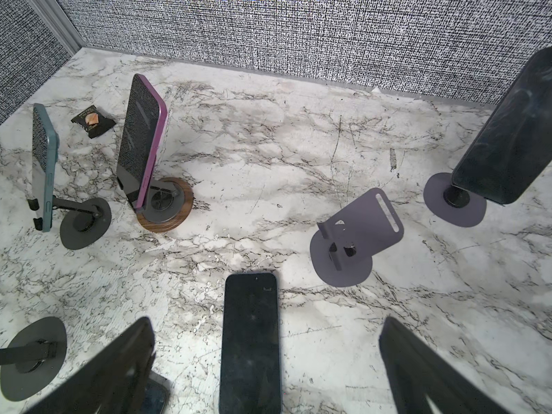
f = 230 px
Do you need to move left to be aligned with the blue-edged phone seen at 44,135?
Yes
How far is the fingertip position from the phone stand seen at 357,233? Measure in metres. A rough figure will do.
0.19 metres in a straight line.
How far into the scene is the blue-edged phone seen at 44,135, counting from the camera? Measure in metres. A rough figure will do.
0.25 metres from the camera.
Report the blue-edged phone seen at 44,135's offset above or below the gripper's aim line in the tool frame. Measure in metres. A rough figure will do.
It's 0.03 metres up.
